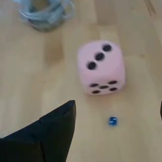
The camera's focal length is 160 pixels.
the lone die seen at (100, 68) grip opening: 3 inches
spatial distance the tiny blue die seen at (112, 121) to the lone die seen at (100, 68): 4 inches
